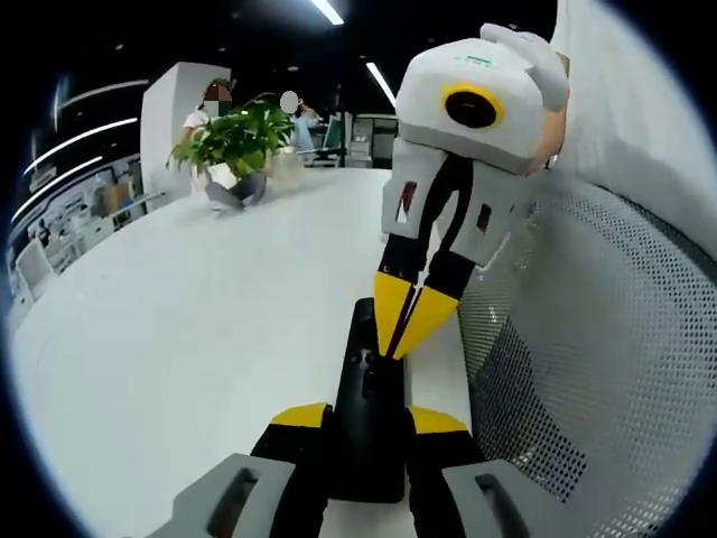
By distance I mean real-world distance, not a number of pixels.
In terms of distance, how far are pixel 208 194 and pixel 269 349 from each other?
1.529ft

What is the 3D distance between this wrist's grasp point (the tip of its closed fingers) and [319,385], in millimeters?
38

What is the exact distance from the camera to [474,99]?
0.07 meters

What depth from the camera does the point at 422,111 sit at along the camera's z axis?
0.09 meters

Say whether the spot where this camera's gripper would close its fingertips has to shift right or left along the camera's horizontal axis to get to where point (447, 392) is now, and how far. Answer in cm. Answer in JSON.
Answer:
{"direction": "right", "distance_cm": 5.4}

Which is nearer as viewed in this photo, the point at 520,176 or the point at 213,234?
the point at 520,176

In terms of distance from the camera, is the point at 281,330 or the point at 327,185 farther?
the point at 327,185

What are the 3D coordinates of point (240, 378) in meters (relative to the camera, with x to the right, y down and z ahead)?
(-0.091, 0.063, 0.139)

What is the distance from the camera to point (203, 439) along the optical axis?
95 millimetres

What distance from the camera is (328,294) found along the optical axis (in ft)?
0.75

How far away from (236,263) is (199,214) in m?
0.40

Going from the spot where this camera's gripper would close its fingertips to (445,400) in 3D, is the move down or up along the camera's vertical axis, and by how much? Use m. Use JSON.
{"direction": "down", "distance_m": 0.022}

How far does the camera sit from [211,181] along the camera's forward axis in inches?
20.56

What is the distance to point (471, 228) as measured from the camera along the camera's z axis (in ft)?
0.40

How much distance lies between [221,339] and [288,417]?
0.394 feet

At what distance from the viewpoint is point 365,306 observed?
18.3 cm

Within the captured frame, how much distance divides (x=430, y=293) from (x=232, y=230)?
1.298 ft

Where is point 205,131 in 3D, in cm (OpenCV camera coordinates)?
(-46.4, -44.0, 43.2)

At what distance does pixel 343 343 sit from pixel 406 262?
82 millimetres

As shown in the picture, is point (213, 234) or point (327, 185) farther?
point (327, 185)

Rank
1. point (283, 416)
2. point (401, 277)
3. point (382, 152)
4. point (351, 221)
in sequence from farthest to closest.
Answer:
point (382, 152), point (351, 221), point (401, 277), point (283, 416)

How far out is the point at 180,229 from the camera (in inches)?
16.04

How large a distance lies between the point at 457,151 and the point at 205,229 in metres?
0.48

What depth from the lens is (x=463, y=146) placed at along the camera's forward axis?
4.08 inches

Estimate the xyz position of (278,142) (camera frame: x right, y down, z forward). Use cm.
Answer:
(-25.2, -39.8, 52.4)

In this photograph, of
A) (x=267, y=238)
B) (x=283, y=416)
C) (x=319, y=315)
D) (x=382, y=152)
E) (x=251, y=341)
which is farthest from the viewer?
(x=382, y=152)

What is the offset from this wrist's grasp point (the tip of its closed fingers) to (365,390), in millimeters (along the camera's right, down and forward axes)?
(0, 9, 3)
